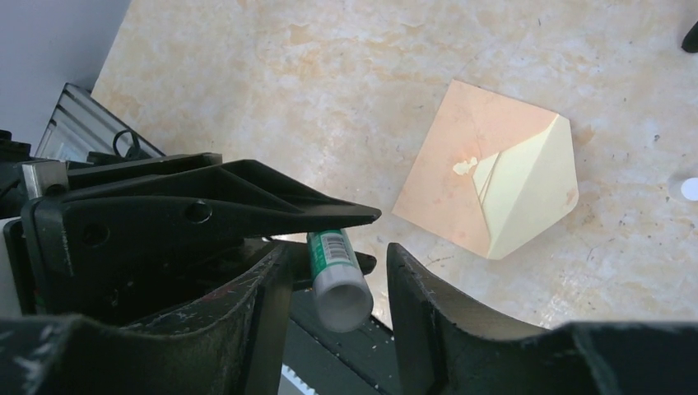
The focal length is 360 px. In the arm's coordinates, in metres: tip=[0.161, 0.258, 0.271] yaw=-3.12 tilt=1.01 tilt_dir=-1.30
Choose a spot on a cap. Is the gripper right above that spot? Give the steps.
Cap: at (343, 300)
Going straight down, the gripper lands at: (339, 249)
Error right in the image ≈ 0.013 m
Error up in the image ≈ -0.016 m
Image right, in the arm's axes = (cos(yaw), sin(yaw)) = (cos(-3.12), sin(-3.12)) = (-1.000, -0.022)
Image up, in the arm's axes = (-sin(yaw), cos(yaw)) = (0.022, -1.000)
Move = error right × image right + error up × image up = 0.013 × (-1.000, -0.022) + (-0.016) × (0.022, -1.000) = (-0.013, 0.016) m
Target = tip + move = (0.161, 0.258) + (-0.013, 0.016) = (0.148, 0.274) m
Distance to move = √((-0.013)² + 0.016²) = 0.021 m
Lined up (within 0.02 m)? 0.021 ≥ 0.02, so no
